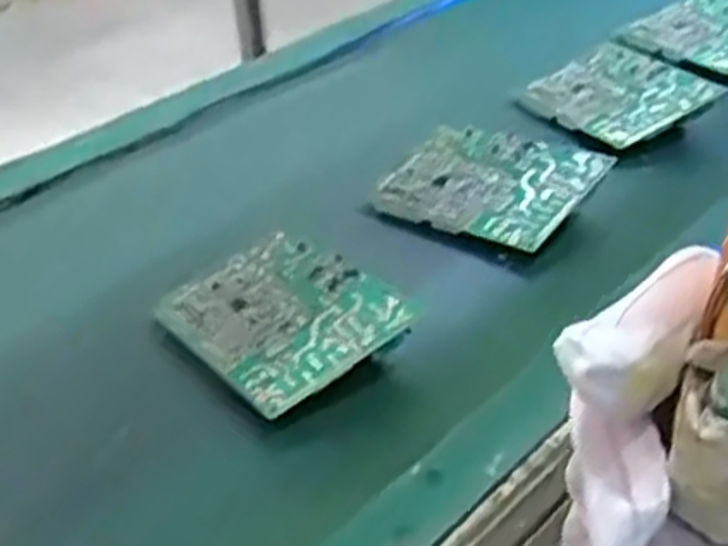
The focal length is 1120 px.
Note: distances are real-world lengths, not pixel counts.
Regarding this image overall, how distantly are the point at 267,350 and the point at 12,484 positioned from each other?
0.503 feet

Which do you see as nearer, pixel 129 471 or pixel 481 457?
pixel 481 457

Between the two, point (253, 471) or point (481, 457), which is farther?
point (253, 471)

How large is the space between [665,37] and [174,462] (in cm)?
57.2

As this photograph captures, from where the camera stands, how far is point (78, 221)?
32.60 inches

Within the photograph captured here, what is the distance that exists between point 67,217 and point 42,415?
257mm

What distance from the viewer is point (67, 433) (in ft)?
1.936

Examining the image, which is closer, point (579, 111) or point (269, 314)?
point (269, 314)

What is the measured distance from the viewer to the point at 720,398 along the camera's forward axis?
0.688 feet

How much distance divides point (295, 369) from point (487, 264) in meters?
0.167

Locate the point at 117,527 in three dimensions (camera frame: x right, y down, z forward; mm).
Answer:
(-130, 135, 596)

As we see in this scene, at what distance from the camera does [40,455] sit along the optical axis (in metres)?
0.595

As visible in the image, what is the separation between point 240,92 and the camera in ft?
2.978

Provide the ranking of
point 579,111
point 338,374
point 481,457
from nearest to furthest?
point 481,457 → point 338,374 → point 579,111

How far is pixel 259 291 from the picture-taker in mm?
626

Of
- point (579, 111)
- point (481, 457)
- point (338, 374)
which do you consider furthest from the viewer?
point (579, 111)

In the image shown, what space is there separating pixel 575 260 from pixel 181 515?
28.7 cm

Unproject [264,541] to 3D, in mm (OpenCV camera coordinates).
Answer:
(-52, 140, 579)

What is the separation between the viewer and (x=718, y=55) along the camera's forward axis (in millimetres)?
884

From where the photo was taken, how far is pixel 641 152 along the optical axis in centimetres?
78.3

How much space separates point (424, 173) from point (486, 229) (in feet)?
0.267

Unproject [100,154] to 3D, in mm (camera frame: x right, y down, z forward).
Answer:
(-182, -81, 817)

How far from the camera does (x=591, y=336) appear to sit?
0.219 metres
